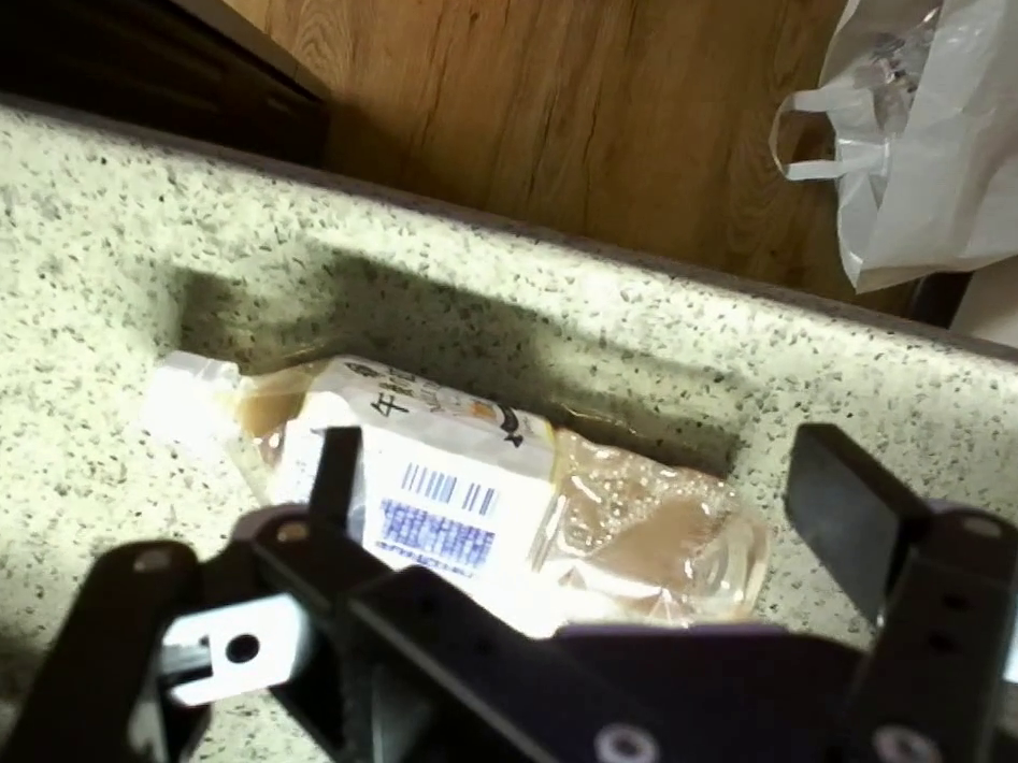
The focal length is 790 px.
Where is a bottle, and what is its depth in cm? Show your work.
Position in the image: (581, 533)
Edges: (148, 391), (753, 601)
Size in pixels = √((753 − 148)² + (601 − 391)²) = 640 px
True size ≈ 23.9 cm
Distance = focal length × true size ÷ size in pixels = 790 × 23.9 ÷ 640 = 29.5 cm
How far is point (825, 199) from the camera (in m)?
1.10
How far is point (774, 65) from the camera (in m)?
1.08
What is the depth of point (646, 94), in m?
1.09
